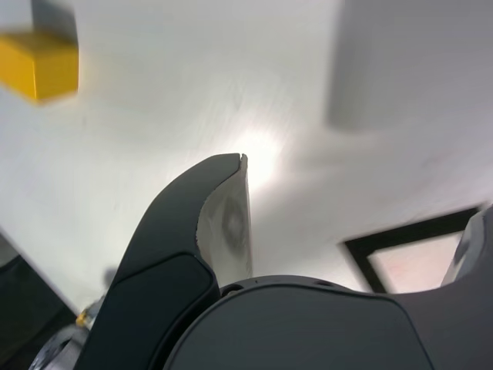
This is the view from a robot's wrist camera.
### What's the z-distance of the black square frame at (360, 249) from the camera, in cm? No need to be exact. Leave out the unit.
24

